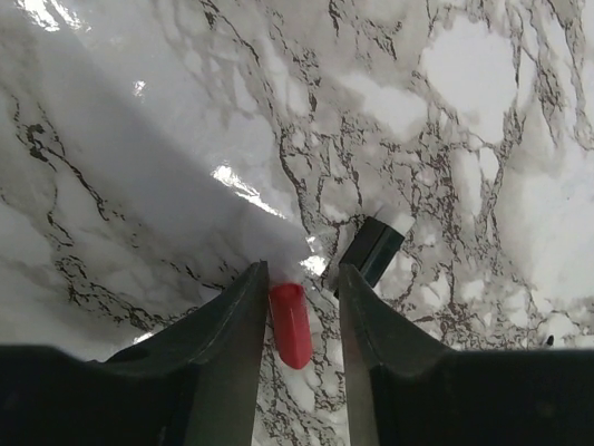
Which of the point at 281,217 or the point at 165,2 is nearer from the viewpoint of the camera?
the point at 165,2

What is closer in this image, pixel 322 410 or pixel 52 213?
pixel 52 213

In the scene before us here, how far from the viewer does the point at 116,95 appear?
0.121m

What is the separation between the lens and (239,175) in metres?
0.142

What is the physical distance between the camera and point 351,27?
0.143 metres

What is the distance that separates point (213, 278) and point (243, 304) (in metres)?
0.042

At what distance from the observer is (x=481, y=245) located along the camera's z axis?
200 millimetres

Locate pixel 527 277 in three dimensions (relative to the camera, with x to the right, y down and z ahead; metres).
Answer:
(0.122, 0.029, 0.223)

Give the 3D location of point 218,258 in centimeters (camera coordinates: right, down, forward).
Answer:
(-2.6, 1.2, 14.6)

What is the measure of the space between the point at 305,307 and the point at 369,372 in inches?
3.86

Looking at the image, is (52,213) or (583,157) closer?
(52,213)

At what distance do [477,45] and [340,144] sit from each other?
7.1cm

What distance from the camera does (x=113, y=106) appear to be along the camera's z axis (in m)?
0.121

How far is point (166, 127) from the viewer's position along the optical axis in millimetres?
128

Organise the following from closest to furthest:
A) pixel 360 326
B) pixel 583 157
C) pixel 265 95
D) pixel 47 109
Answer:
1. pixel 360 326
2. pixel 47 109
3. pixel 265 95
4. pixel 583 157

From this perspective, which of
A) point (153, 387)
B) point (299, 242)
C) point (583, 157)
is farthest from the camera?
point (583, 157)

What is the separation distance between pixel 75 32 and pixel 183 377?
0.310 ft

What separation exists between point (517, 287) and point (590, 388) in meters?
0.214

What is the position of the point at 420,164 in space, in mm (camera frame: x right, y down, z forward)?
(49, -23, 172)

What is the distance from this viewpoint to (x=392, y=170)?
0.546 feet

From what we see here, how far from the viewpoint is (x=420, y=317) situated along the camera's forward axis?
0.196 m

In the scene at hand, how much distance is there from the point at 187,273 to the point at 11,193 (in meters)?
0.053

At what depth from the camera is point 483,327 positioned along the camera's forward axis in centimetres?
21.8
